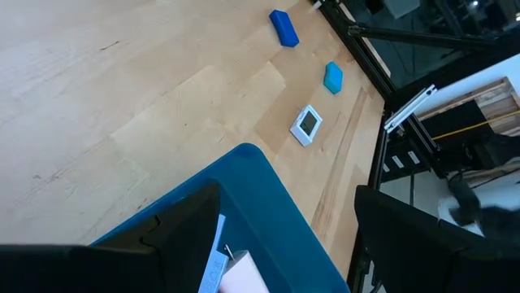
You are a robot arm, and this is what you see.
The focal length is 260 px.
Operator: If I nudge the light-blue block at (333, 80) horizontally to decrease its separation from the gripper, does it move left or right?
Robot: Left.
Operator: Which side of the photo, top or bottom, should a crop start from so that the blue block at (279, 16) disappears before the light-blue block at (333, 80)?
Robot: Top.
